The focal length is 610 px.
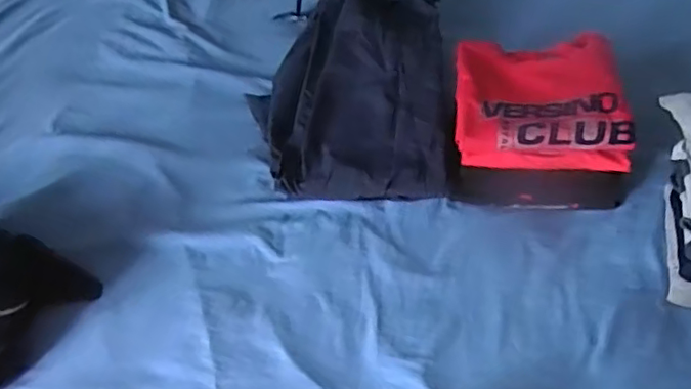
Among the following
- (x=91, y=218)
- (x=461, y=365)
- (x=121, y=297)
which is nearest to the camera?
(x=461, y=365)

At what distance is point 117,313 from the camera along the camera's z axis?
0.881m

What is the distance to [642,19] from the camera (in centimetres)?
131.1

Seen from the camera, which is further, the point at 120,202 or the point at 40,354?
the point at 120,202

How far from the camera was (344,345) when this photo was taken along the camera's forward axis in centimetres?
82.9

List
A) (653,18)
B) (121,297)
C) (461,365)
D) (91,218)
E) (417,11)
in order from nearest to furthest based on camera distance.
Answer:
(461,365) < (121,297) < (91,218) < (417,11) < (653,18)

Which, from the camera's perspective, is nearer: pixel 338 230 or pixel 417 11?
pixel 338 230

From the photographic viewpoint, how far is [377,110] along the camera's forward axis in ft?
3.487

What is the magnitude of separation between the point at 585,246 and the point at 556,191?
0.342 feet

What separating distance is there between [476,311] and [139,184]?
61.0 centimetres

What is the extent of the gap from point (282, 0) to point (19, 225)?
76.2 cm

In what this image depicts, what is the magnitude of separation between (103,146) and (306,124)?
15.13 inches

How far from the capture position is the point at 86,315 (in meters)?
0.872

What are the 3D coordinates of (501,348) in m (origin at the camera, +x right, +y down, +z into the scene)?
(0.216, 0.213, 0.818)

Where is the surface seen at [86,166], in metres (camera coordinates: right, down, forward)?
(-0.458, -0.048, 1.112)

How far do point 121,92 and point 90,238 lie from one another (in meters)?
0.389

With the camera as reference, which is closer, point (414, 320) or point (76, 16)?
point (414, 320)

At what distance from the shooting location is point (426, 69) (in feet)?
3.607

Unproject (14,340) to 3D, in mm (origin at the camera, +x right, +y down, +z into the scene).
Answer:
(-442, 197, 833)

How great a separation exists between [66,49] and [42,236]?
53.4cm

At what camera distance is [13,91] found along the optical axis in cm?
125.8

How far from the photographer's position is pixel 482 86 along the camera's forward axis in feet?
3.365

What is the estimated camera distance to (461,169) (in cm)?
96.6
